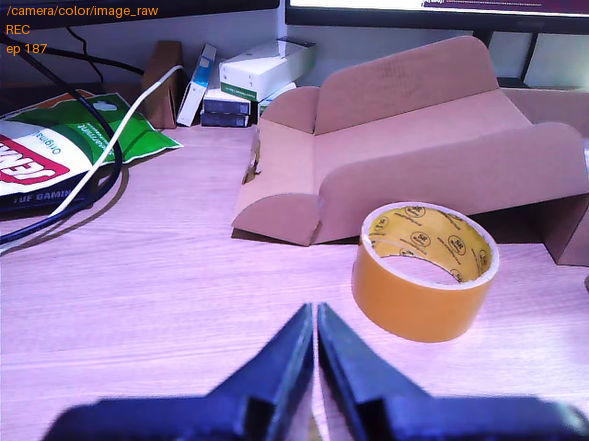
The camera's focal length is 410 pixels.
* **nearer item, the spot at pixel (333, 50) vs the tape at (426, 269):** The tape at (426, 269).
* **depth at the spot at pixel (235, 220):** 31.9 centimeters.
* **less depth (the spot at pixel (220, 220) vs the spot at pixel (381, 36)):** The spot at pixel (220, 220).
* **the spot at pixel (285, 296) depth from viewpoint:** 28.3 centimeters.
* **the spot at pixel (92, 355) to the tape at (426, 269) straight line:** 22.6 centimeters.
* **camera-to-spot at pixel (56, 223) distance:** 34.1 centimeters.
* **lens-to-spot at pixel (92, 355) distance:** 24.8 centimeters.
